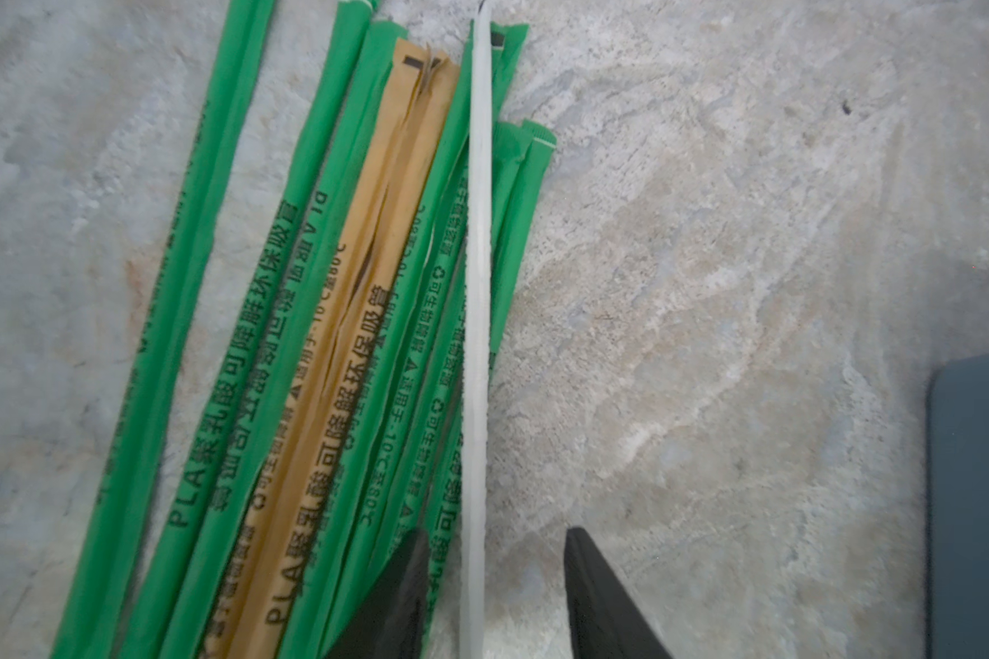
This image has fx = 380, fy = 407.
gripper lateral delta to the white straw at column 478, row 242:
left 7 mm
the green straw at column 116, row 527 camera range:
99 mm
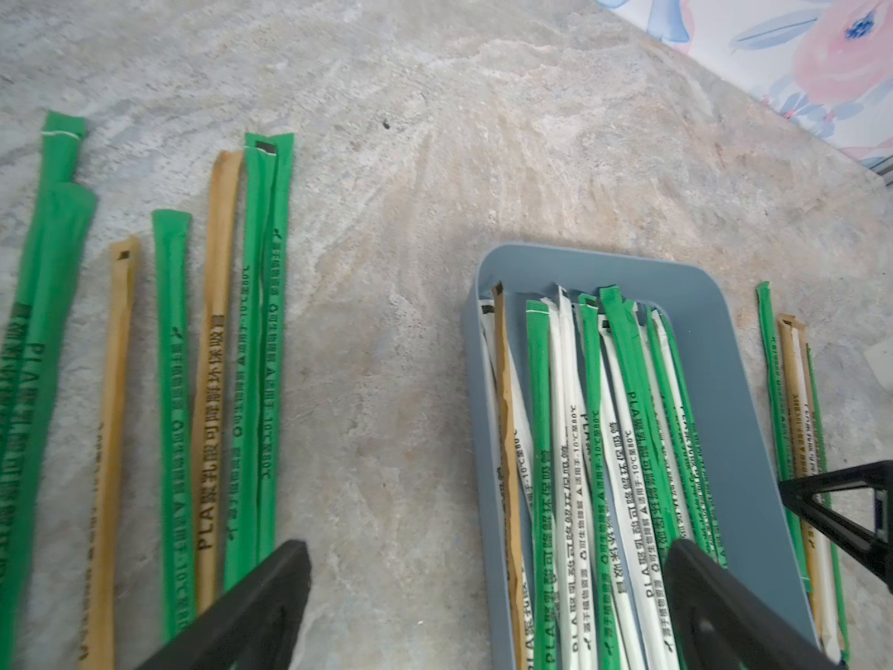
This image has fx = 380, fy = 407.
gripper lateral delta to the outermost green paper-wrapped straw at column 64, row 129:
left 197 mm
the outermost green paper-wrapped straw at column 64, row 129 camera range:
173 mm
